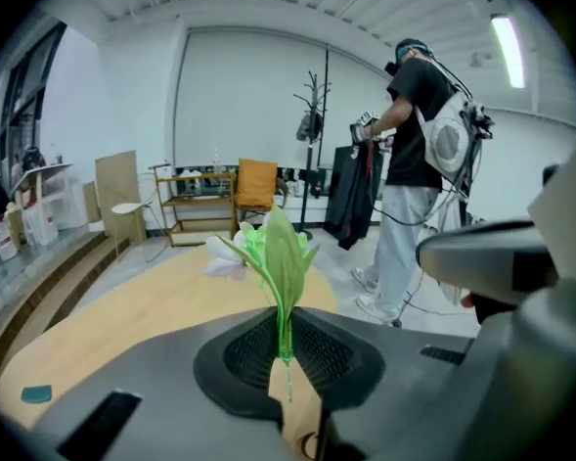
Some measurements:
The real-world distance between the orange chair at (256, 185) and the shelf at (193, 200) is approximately 62 centimeters.
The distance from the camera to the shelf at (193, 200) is 124 centimeters.
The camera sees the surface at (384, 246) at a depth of 67 centimeters.
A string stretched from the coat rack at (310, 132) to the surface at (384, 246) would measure 128 centimeters.
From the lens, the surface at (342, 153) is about 153 centimeters away.
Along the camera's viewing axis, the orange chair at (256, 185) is 139 centimeters out.
